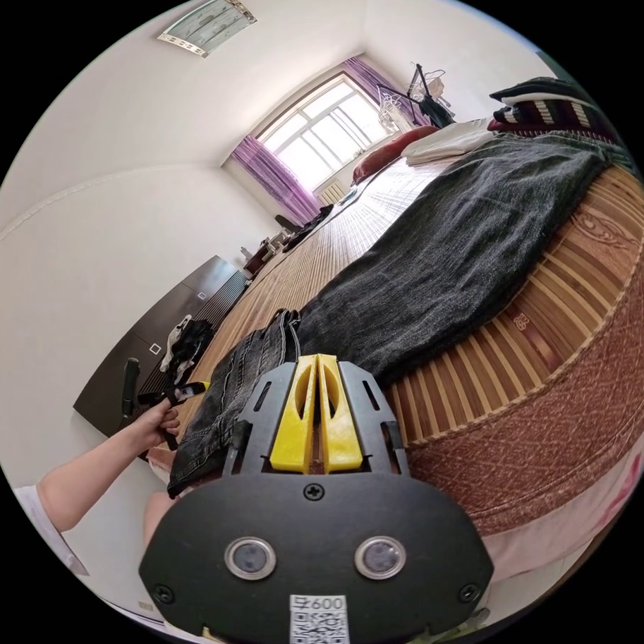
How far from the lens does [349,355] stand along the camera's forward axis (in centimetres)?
23.6

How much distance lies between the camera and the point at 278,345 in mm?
322

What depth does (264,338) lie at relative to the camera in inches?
16.27

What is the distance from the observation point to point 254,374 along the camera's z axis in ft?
1.140

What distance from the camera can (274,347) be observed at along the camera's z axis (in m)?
0.334

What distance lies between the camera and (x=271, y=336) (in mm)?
374
